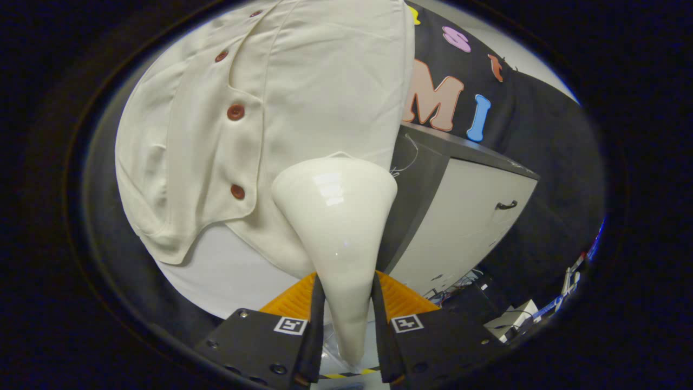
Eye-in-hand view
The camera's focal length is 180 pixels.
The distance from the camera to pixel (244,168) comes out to 128 millimetres.
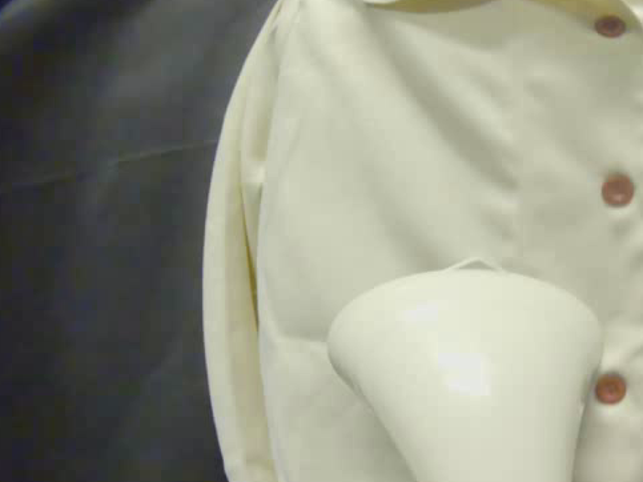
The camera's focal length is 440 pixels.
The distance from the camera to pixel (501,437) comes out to 105 millimetres.
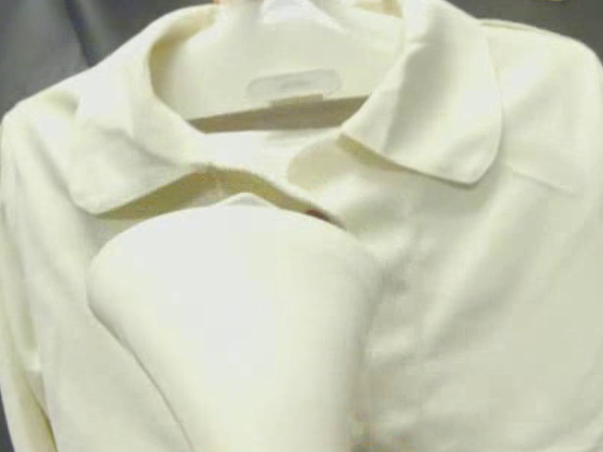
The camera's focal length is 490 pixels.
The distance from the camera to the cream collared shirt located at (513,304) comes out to 232 millimetres.
